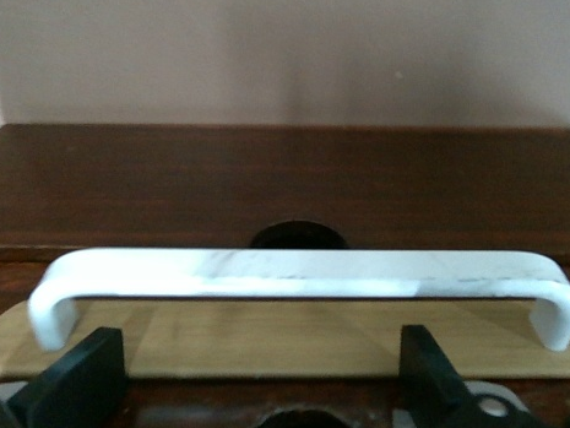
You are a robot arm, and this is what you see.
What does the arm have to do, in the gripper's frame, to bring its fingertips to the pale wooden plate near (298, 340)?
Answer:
13 millimetres to the right, 8 millimetres up, 11 millimetres back.
